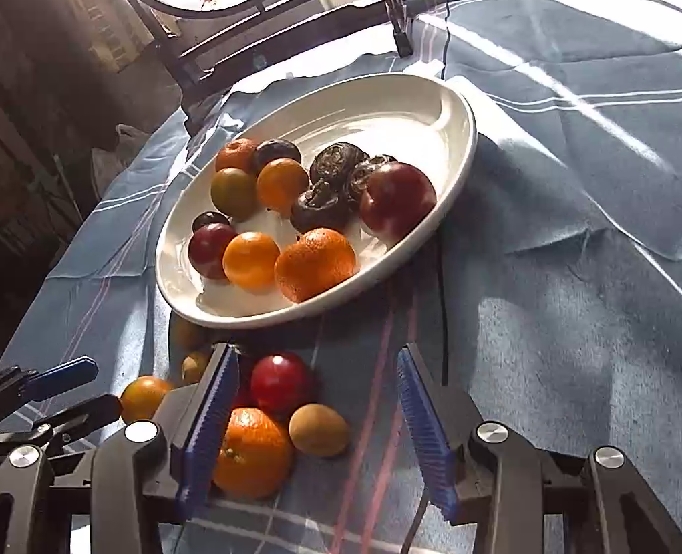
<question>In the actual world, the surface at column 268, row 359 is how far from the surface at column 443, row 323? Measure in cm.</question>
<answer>8.7</answer>
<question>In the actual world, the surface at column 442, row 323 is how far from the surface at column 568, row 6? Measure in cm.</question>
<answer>43.4</answer>
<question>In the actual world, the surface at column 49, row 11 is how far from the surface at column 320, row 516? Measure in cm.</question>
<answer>197.0</answer>
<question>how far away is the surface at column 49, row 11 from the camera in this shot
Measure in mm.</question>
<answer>1131</answer>
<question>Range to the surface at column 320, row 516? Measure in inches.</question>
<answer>6.3</answer>
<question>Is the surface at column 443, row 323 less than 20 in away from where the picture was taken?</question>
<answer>yes</answer>
